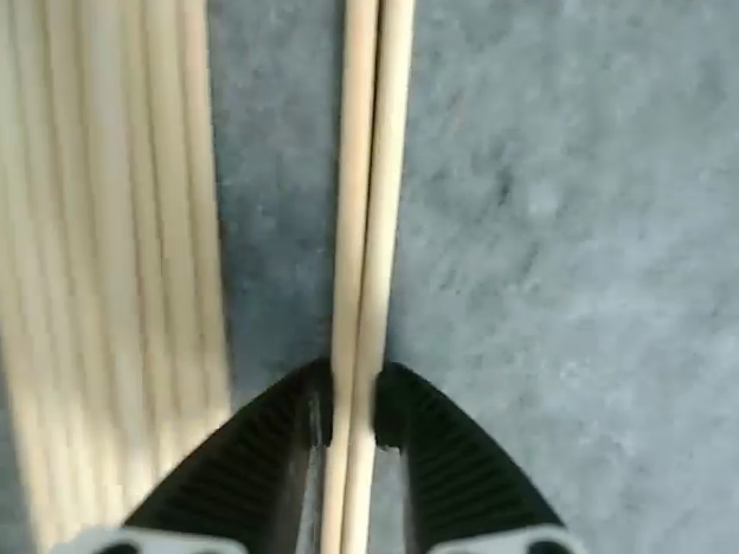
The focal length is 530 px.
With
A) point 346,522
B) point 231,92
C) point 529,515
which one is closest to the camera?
point 529,515

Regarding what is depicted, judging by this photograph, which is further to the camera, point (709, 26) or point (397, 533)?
point (397, 533)

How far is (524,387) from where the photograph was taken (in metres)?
0.115

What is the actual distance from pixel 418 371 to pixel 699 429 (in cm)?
6.4

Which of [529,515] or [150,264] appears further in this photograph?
[150,264]

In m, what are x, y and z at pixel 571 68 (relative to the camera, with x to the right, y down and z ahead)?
(0.037, -0.038, 0.097)

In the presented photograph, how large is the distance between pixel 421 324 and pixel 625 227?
0.045m

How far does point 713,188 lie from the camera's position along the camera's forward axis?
10.2 cm

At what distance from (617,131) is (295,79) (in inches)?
2.41

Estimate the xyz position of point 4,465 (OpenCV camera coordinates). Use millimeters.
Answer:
(-85, 44, 126)

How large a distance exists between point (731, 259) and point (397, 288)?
0.067 m

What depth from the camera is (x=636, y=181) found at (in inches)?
4.02

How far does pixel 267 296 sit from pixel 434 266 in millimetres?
35

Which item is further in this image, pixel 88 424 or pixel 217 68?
pixel 88 424

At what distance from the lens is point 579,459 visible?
0.391 ft

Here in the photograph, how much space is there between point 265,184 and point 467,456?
6.3cm

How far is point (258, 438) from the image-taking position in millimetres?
94

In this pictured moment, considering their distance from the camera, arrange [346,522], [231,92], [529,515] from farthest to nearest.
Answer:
[346,522] → [231,92] → [529,515]

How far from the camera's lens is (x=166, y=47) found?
98 mm

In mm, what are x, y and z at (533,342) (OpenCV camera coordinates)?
(35, 14, 112)

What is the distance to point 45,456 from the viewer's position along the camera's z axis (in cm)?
12.3

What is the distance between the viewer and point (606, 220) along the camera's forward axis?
104mm

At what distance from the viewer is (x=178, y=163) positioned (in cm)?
10.4
